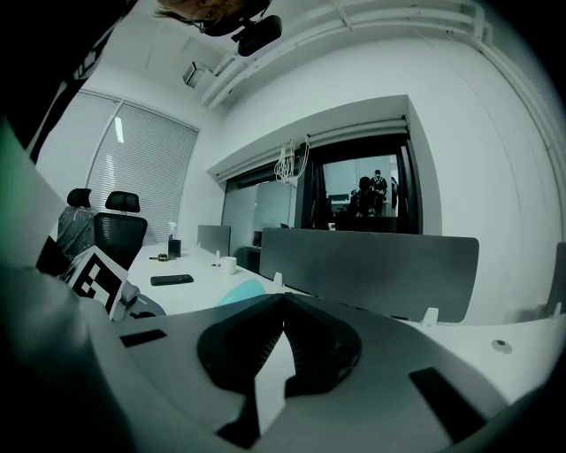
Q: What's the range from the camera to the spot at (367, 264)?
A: 34.7 cm
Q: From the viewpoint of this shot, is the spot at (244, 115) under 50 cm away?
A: No
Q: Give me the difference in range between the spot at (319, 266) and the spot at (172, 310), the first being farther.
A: 18.2 cm
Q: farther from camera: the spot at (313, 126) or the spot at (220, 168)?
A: The spot at (220, 168)
